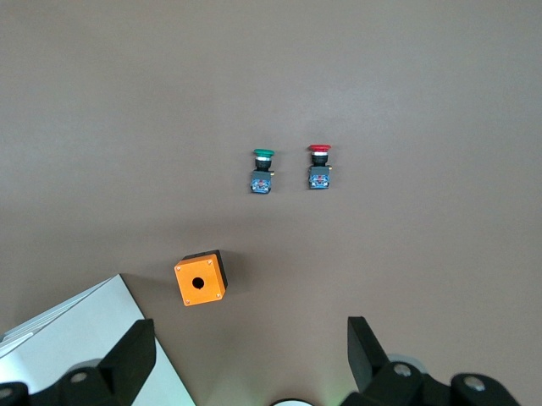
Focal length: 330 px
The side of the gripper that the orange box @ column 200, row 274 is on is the left.
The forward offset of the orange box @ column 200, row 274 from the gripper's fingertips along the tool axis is forty-one centimetres.
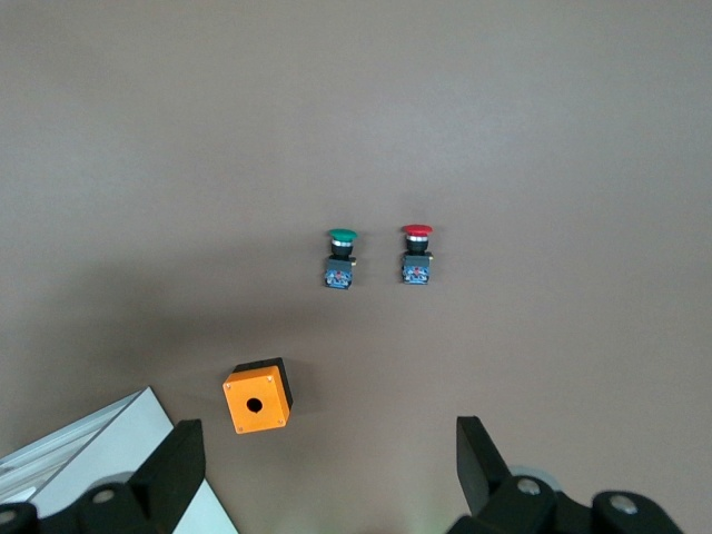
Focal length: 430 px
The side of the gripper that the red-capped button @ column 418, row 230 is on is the right.
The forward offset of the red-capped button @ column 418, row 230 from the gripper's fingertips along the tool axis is forty-two centimetres.
